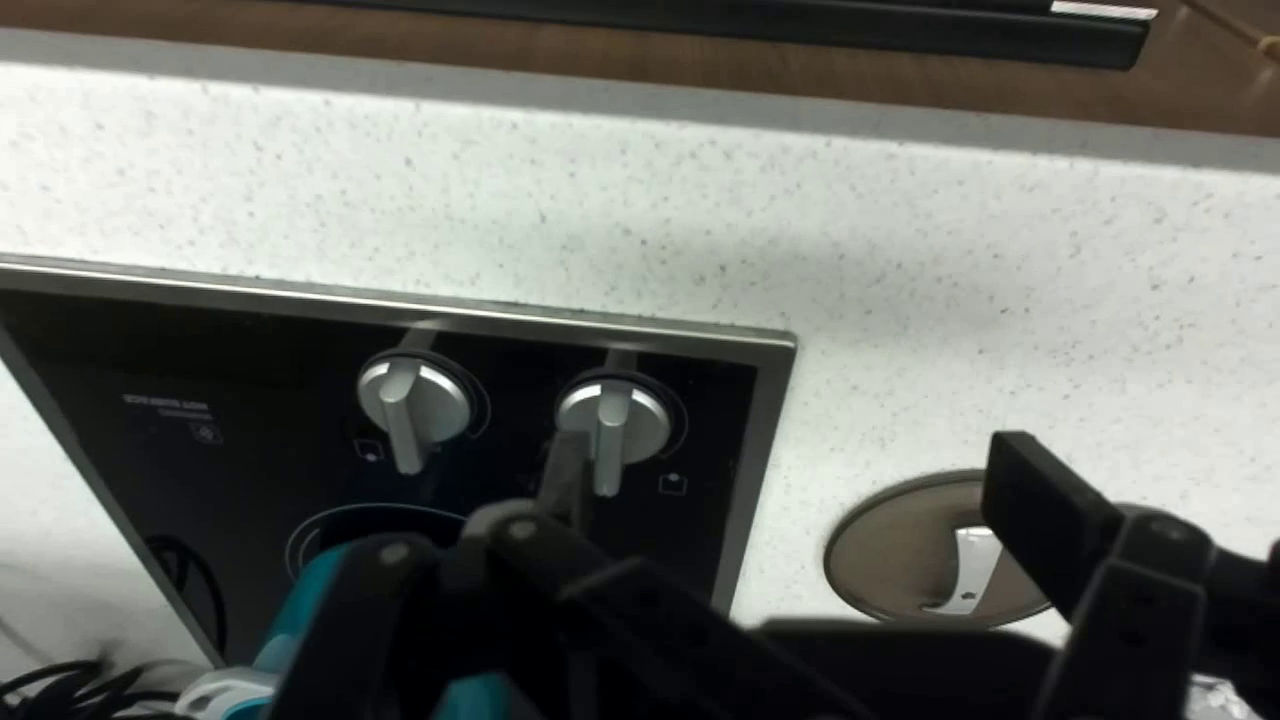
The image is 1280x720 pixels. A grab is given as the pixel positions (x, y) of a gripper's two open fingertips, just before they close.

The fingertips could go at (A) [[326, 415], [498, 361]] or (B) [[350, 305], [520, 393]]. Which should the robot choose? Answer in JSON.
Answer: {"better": "A", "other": "misses"}

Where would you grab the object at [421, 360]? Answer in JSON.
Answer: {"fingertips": [[331, 363], [499, 430]]}

